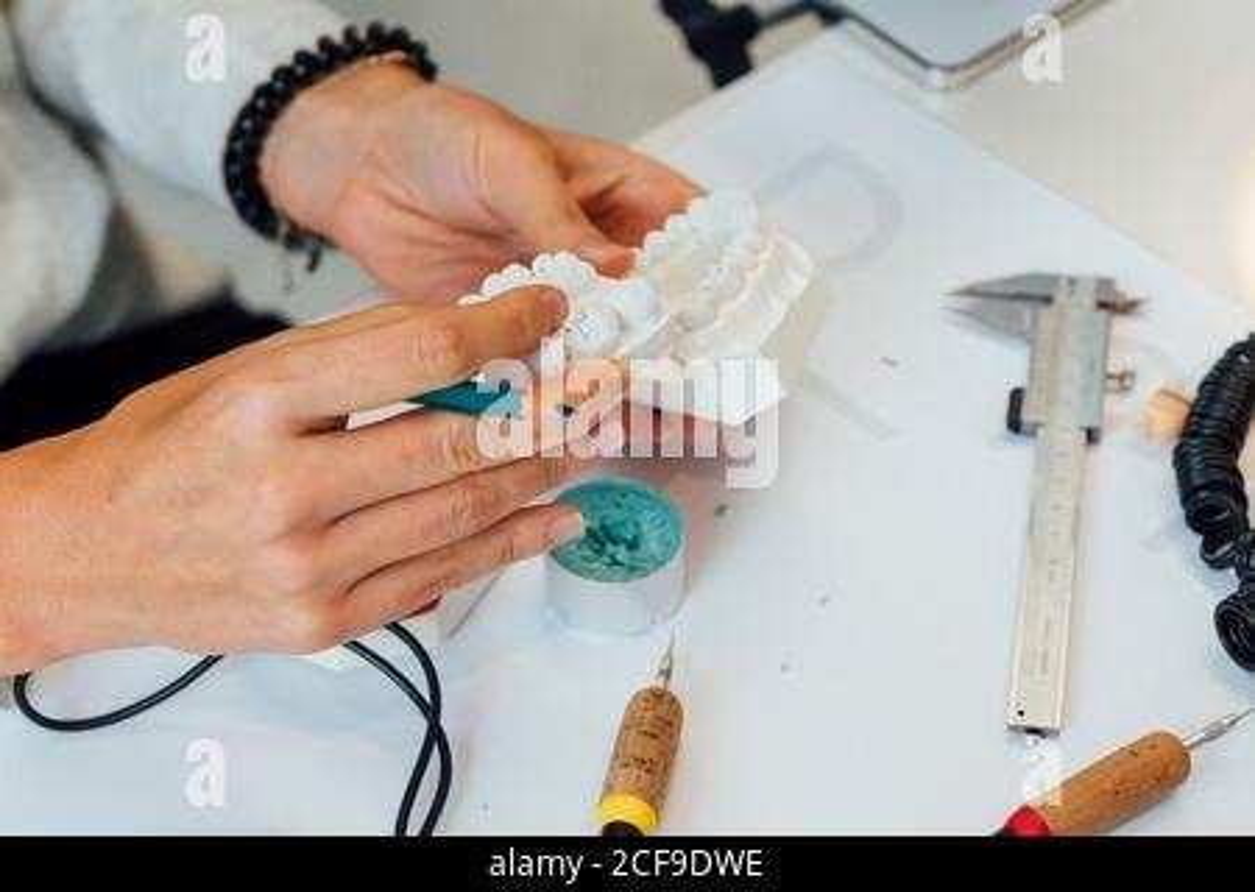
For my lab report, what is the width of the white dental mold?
approx. 62 mm
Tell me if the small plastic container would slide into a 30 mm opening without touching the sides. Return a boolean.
false
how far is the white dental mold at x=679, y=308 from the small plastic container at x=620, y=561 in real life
approx. 82 mm
